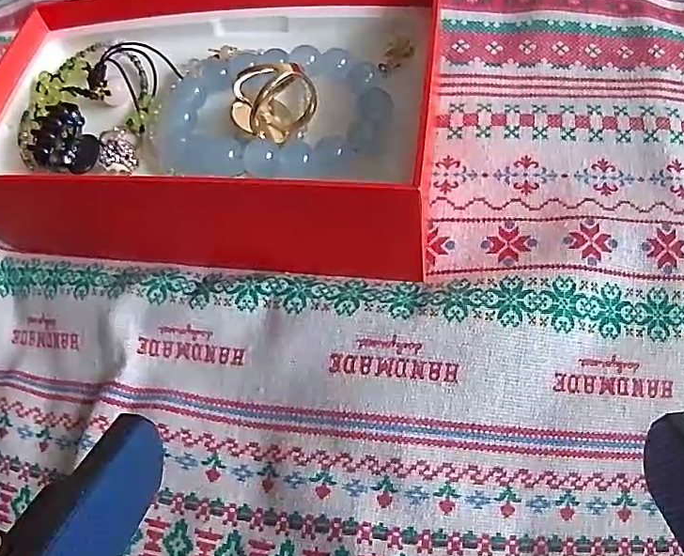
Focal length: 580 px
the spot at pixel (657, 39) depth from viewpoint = 8.4 in
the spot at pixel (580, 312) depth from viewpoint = 6.9 in
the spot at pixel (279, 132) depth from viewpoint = 7.1 in
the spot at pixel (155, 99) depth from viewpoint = 8.0 in
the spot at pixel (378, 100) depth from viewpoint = 7.1 in
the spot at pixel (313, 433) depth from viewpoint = 7.1 in
